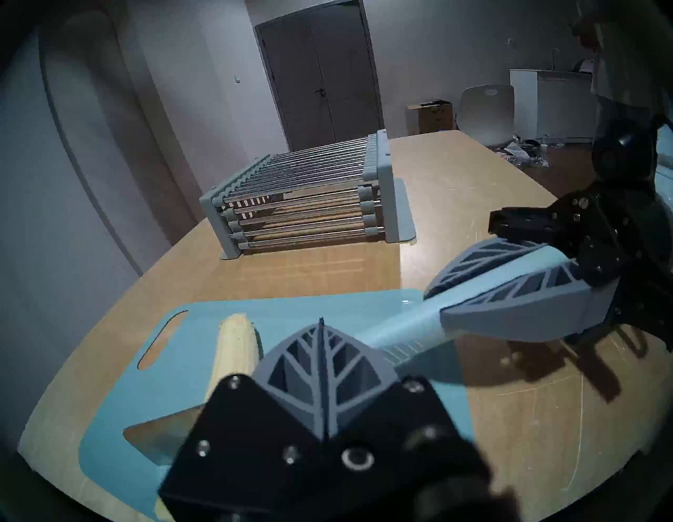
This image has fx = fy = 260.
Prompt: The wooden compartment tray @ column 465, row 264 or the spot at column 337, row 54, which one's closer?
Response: no wooden compartment tray visible

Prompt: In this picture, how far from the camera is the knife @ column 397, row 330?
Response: about 13.4 cm

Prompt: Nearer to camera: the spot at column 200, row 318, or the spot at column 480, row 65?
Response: the spot at column 200, row 318

